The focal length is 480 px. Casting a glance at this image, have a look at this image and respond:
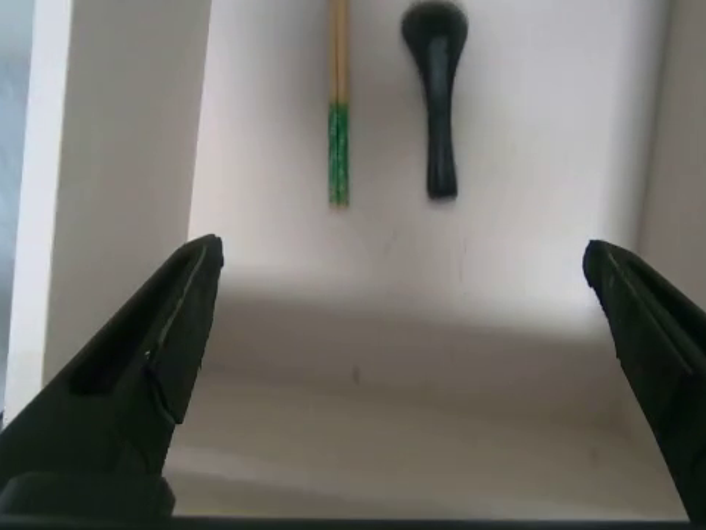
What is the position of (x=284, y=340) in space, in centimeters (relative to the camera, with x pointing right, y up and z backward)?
(-5.3, -5.9, -37.6)

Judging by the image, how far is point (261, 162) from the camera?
370mm

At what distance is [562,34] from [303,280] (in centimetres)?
25.7

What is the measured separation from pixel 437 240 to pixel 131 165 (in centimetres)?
21.1

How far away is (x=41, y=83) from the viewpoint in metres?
0.226

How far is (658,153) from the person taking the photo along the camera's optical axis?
321mm

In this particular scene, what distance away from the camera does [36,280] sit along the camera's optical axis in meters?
0.230

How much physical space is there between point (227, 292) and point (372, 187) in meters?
0.138

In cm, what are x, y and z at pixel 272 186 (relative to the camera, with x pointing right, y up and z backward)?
(-6.1, 6.0, -37.1)

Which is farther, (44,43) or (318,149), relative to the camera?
(318,149)

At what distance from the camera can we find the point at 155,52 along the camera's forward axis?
0.982 ft

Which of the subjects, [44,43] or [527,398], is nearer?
[44,43]

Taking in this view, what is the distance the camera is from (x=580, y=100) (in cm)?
33.4

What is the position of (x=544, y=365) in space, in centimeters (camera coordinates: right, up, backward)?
(14.2, -7.5, -35.0)

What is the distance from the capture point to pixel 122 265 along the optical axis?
288mm

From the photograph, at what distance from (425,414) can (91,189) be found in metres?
0.257

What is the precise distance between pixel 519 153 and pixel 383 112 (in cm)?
10.4

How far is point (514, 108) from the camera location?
0.340 metres

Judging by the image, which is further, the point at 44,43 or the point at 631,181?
the point at 631,181

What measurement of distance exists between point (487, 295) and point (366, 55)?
0.652ft

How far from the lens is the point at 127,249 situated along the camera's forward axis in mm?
292
